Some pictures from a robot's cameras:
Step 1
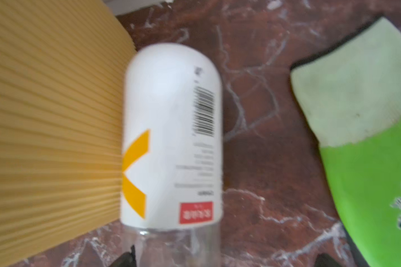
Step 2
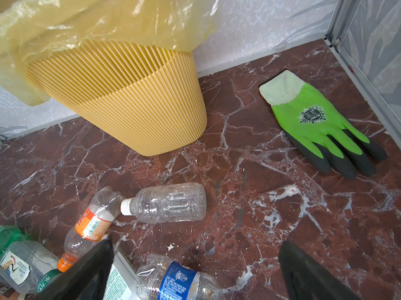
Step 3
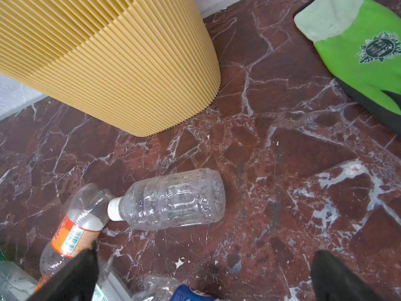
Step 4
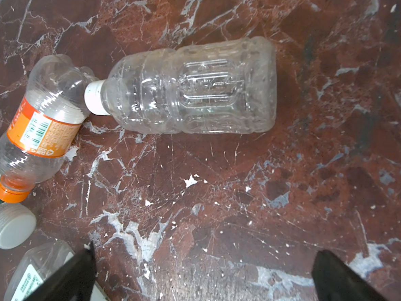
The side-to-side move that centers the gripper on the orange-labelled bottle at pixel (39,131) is 15.2 centimetres left.
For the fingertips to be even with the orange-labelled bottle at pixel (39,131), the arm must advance 13.5 centimetres.
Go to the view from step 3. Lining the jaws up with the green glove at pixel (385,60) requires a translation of 21.8 centimetres right and 3.4 centimetres up.
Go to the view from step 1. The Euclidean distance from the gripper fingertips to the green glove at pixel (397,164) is 13.0 centimetres.
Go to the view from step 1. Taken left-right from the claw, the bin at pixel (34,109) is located 7.9 centimetres left.
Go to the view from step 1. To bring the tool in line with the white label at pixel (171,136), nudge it left.
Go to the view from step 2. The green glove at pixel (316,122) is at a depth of 31.0 centimetres.
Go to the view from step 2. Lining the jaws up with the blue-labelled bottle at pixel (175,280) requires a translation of 2.3 centimetres left and 17.5 centimetres down.
